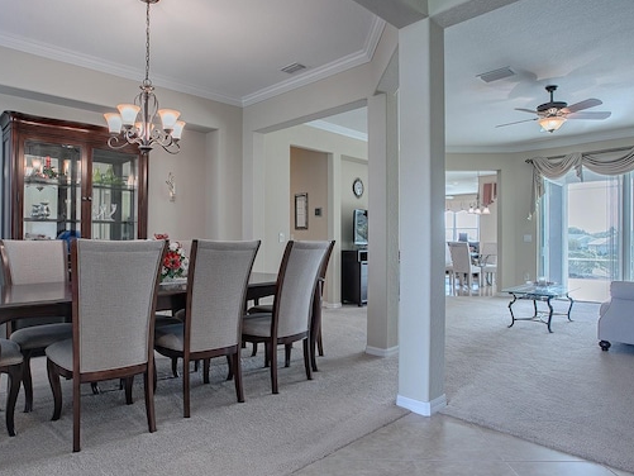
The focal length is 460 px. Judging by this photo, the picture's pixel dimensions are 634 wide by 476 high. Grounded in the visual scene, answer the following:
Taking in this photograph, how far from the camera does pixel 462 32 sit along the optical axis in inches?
154

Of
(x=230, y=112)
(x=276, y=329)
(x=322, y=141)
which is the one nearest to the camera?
(x=276, y=329)

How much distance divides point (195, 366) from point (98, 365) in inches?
56.0

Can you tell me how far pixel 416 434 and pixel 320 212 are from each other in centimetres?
489

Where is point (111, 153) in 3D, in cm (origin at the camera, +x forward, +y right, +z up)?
(424, -195, 80)

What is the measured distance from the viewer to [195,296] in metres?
2.52

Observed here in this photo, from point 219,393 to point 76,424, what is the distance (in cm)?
102

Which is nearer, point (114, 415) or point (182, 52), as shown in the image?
point (114, 415)

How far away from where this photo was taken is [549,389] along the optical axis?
10.4 ft

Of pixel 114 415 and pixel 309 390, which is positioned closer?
pixel 114 415

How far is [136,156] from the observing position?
4.39 metres

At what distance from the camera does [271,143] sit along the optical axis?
586 cm

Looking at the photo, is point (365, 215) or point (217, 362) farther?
point (365, 215)

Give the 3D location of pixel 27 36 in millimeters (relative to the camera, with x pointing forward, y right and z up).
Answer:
(3652, -2379, 1653)

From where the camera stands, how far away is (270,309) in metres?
3.76

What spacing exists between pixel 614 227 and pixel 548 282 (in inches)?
101

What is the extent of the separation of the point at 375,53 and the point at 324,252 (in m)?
1.87

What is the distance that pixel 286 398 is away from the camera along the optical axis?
9.42 ft

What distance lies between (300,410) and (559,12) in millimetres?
3423

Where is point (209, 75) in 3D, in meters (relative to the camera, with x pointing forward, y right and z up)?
(4.64, -1.10, 1.65)

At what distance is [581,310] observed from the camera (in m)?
6.88

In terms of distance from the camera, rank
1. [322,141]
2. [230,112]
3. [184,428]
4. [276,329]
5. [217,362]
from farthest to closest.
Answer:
[322,141]
[230,112]
[217,362]
[276,329]
[184,428]

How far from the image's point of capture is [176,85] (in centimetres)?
478
